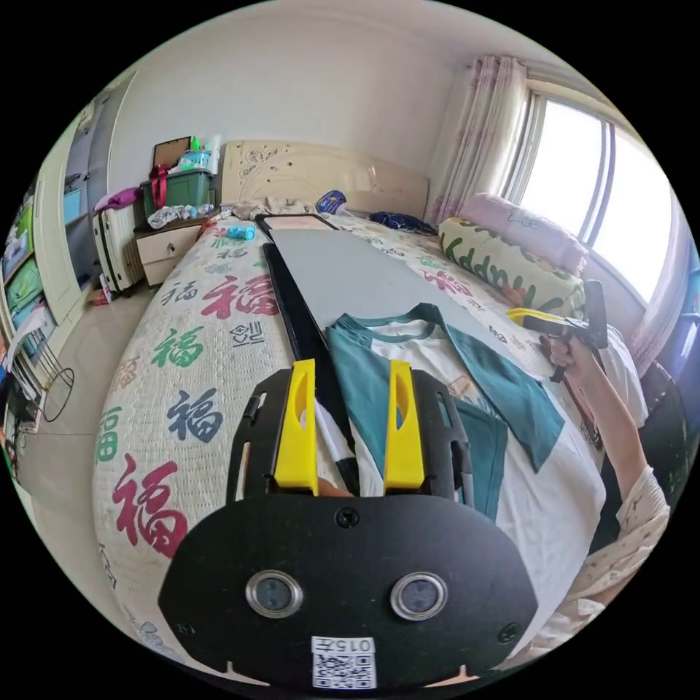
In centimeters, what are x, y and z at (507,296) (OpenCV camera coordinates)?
(141.7, -54.4, 149.6)

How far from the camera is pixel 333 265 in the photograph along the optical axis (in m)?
1.045

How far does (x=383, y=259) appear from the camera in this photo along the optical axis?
50.86 inches

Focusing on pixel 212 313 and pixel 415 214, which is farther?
pixel 415 214

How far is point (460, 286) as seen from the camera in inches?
49.42

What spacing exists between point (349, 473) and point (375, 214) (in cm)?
336.7

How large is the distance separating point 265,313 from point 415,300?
658 mm

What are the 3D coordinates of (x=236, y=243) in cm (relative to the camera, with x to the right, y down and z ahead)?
(-81.3, -79.1, 117.8)

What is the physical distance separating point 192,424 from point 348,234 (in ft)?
6.179

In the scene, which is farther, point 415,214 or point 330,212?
point 415,214

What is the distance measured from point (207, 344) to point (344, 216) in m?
2.830

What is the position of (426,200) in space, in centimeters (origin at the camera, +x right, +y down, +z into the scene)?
(141.1, -293.7, 303.9)

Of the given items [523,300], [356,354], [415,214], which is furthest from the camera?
[415,214]

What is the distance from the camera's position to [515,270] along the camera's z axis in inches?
51.87

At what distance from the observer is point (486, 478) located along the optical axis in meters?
0.358

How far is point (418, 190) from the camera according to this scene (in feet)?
9.532

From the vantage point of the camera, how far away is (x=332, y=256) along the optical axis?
1.149 m

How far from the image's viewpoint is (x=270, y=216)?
1.850 metres

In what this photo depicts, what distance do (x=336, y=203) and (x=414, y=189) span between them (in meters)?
1.597

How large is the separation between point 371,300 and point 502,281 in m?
1.476

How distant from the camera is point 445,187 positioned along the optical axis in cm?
248.3

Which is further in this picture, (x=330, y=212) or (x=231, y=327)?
(x=330, y=212)

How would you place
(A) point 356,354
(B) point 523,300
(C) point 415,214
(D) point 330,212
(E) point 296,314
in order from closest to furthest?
1. (A) point 356,354
2. (E) point 296,314
3. (B) point 523,300
4. (D) point 330,212
5. (C) point 415,214
